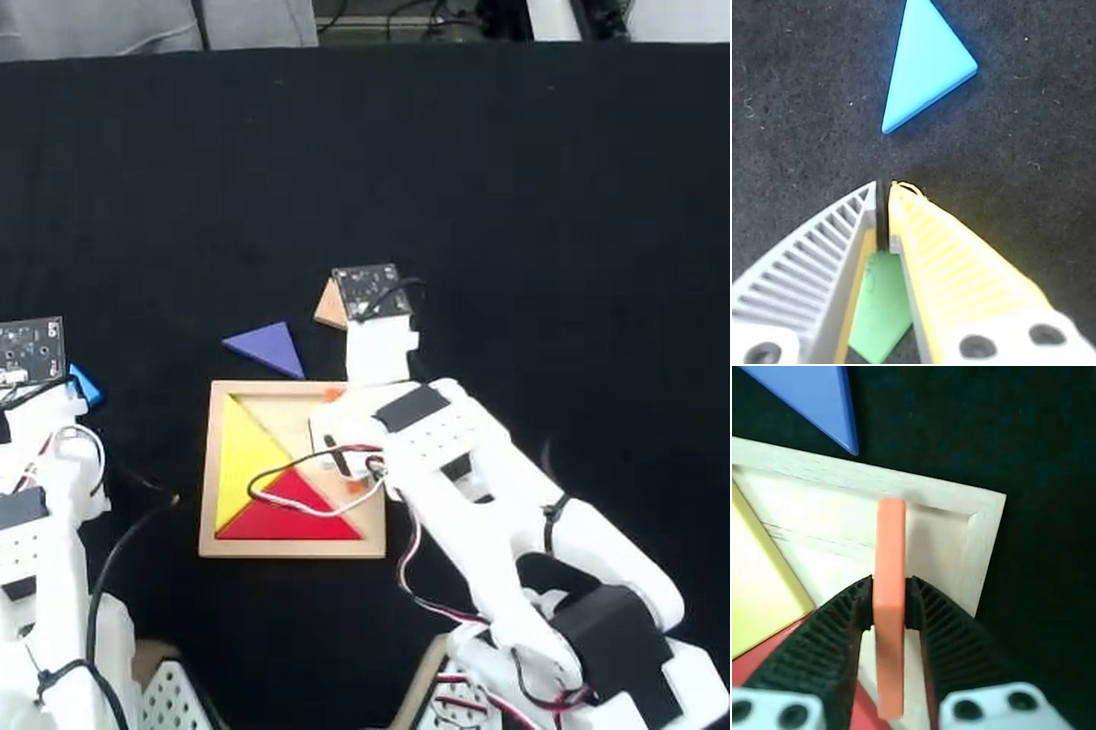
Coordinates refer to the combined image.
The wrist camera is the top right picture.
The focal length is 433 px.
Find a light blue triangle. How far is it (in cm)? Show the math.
Location: (924, 59)
Opposite edges: (894, 56), (977, 72)
Size in pixels = √((977 - 894)² + (72 - 56)²) = 85 px
Real size ≈ 2.4 cm
Depth = focal length · real size / size in pixels = 433 · 2.4 / 85 = 12.2 cm
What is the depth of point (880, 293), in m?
0.127
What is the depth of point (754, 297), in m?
0.085
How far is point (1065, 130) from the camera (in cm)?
13.0
